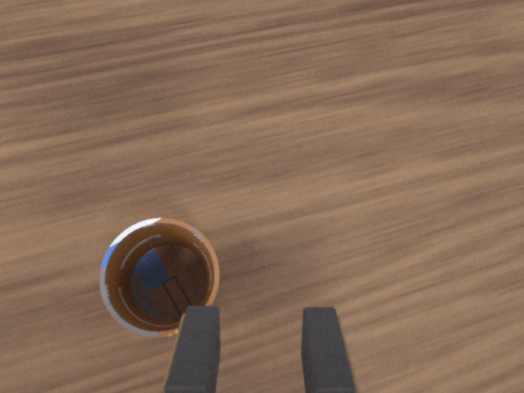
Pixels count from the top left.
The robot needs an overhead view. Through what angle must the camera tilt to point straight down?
16°

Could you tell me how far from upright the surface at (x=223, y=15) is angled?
90°

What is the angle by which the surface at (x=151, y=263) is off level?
0°

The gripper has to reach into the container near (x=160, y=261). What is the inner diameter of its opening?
0.036 metres

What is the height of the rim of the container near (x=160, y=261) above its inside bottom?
0.057 metres

